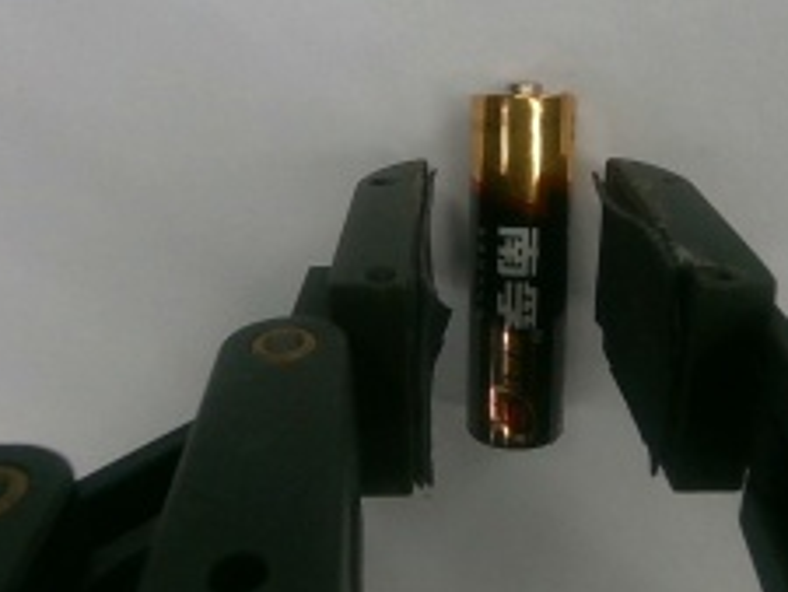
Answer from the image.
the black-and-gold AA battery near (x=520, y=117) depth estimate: 3.9 in
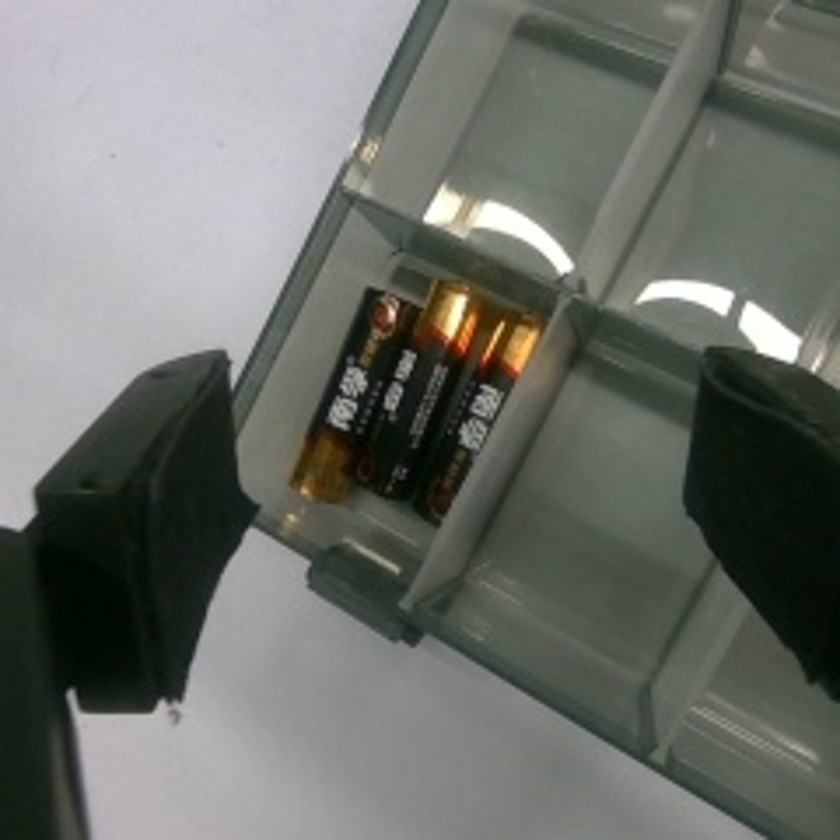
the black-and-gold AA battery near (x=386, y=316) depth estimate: 6.5 in
